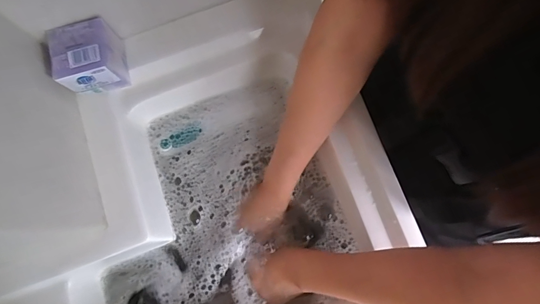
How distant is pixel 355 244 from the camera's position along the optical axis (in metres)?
0.487

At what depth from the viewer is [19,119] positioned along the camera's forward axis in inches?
17.84

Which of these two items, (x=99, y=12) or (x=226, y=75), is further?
(x=226, y=75)

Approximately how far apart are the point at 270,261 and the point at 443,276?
24.9 centimetres

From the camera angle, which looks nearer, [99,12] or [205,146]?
[99,12]

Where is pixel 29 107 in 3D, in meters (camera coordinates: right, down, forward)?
(-0.313, -0.058, 0.453)

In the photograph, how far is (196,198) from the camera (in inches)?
20.76

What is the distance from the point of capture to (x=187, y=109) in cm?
55.2

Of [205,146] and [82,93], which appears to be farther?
[205,146]

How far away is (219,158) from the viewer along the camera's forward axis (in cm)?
53.7

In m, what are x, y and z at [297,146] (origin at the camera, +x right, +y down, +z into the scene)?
(0.036, -0.007, 0.454)

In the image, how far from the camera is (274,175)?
1.602 feet

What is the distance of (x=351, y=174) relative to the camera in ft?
1.549

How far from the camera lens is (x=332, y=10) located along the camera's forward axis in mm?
340

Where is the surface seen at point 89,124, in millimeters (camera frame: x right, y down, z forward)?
(-259, -39, 501)

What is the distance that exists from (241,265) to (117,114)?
0.285 m

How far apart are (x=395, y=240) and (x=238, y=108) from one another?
294 mm

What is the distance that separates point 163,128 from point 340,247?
32.4 centimetres

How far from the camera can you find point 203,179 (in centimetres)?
53.2

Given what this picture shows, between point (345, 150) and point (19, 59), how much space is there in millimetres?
423

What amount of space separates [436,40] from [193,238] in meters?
0.418
